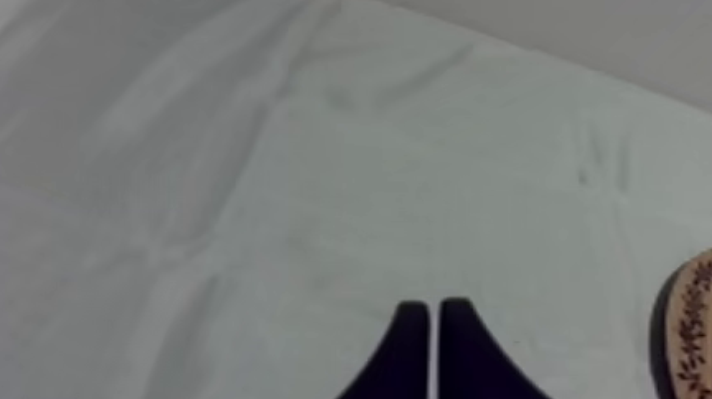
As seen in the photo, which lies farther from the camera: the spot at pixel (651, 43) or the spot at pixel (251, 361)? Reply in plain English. In terms of distance to the camera, between the spot at pixel (651, 43) and the spot at pixel (251, 361) the larger belongs to the spot at pixel (651, 43).
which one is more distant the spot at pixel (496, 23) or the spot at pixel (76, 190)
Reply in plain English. Between the spot at pixel (496, 23) and the spot at pixel (76, 190), the more distant from the lens is the spot at pixel (496, 23).
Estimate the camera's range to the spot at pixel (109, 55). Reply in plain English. The estimated depth of the spot at pixel (109, 55) from the camera is 48.9 centimeters.
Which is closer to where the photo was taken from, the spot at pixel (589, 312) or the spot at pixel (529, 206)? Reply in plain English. Of the spot at pixel (529, 206) and the spot at pixel (589, 312), the one nearer the lens is the spot at pixel (589, 312).
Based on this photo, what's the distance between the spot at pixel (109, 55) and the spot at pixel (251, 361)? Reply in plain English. The actual distance between the spot at pixel (109, 55) and the spot at pixel (251, 361) is close to 30.6 centimeters.
